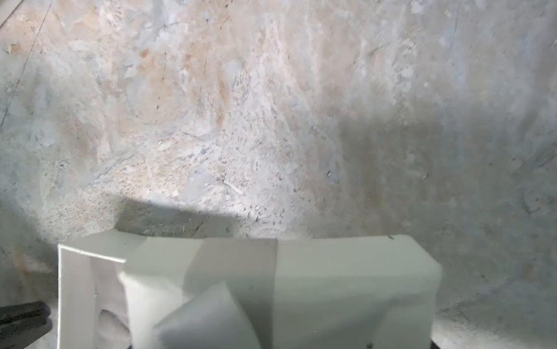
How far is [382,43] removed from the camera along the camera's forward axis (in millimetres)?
139

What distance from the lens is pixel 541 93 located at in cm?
12.5

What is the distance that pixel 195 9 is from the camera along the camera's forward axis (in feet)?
0.526

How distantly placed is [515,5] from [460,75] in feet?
0.101

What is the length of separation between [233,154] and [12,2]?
0.543 feet

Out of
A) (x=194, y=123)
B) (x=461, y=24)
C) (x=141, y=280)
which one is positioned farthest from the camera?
(x=194, y=123)

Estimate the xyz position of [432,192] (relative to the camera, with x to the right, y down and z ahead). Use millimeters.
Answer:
(66, 7, 137)

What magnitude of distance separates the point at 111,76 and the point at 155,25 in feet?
0.120

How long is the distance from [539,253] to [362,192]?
7.2 cm

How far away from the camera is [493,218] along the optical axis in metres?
0.132

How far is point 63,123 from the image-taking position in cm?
18.4

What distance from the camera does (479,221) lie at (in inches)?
5.23

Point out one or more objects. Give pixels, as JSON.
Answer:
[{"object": "lid", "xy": [330, 307]}]

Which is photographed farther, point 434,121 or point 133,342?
point 434,121

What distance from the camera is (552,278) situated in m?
0.127

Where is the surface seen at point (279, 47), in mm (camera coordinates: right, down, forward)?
(1, -56, 151)

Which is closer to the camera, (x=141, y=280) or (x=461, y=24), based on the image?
(x=141, y=280)

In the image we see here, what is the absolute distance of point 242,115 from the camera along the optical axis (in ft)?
0.513
